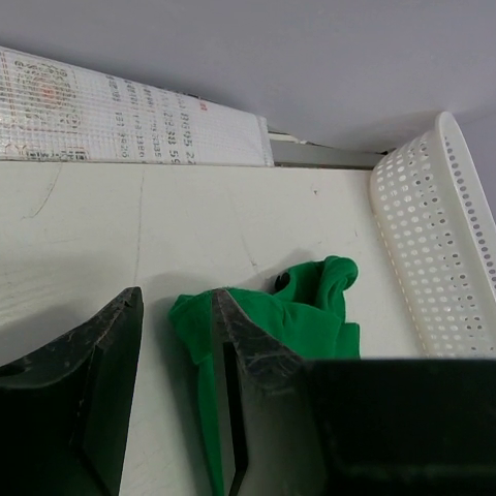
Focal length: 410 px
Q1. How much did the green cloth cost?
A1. Can't tell from the photo

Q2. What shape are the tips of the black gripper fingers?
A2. Tapered

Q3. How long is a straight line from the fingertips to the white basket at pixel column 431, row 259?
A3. 0.374m.

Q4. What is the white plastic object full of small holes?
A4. A basket

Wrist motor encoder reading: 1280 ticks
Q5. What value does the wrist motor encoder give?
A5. The wrist motor encoder reads 1280 ticks.

